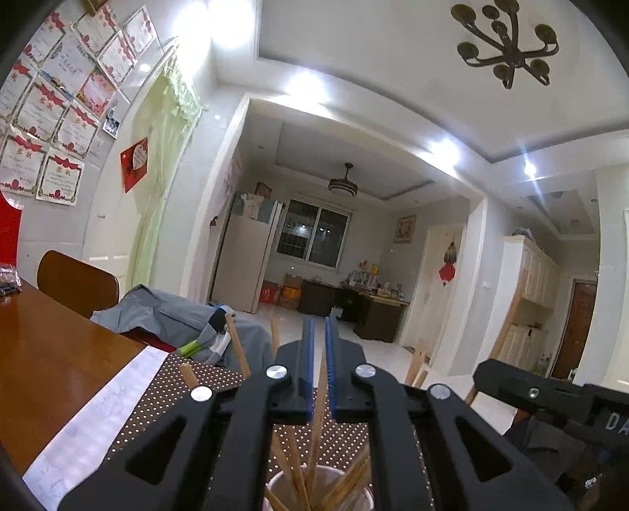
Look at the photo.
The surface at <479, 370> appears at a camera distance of 10 cm.
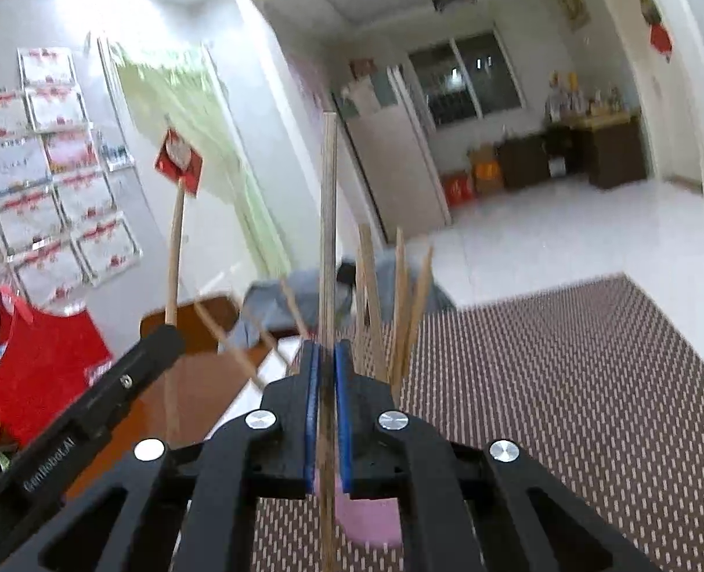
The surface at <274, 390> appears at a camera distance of 10 cm.
